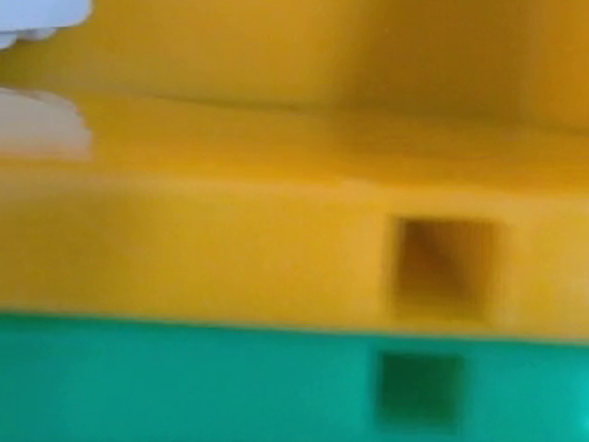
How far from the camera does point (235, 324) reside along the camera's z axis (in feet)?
0.152

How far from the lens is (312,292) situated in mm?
46

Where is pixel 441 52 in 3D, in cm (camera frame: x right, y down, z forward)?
(2.3, -2.7, 11.6)

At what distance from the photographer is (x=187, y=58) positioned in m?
0.115

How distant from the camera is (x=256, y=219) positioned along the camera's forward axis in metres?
0.044

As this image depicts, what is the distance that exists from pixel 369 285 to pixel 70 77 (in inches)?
3.33

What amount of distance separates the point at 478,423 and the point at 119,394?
0.084 feet

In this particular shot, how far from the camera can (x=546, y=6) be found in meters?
0.112

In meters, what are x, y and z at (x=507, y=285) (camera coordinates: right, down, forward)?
(0.014, 0.004, 0.046)

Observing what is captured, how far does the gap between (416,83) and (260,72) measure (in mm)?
25

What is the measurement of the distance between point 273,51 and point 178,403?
0.078 metres

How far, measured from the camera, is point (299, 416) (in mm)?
49

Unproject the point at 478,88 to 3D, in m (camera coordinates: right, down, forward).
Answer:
(0.030, -0.021, 0.117)

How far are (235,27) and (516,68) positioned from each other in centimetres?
4.6

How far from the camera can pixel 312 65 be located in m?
0.116

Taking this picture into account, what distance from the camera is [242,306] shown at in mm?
46

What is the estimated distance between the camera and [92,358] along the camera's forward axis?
0.047 meters
